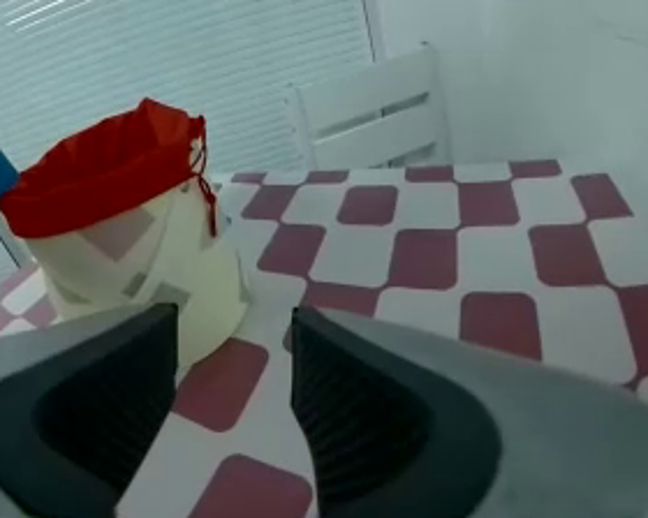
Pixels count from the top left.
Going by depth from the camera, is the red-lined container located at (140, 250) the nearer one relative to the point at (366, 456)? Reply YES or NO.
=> NO
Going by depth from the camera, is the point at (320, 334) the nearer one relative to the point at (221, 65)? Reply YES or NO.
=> YES
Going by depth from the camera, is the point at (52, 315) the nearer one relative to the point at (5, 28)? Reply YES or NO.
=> YES
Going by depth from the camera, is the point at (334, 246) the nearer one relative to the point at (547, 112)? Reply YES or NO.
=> YES
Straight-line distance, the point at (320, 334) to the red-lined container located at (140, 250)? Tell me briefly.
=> Roughly 179 millimetres in a straight line.
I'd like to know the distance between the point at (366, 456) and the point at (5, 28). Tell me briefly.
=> Roughly 921 millimetres.
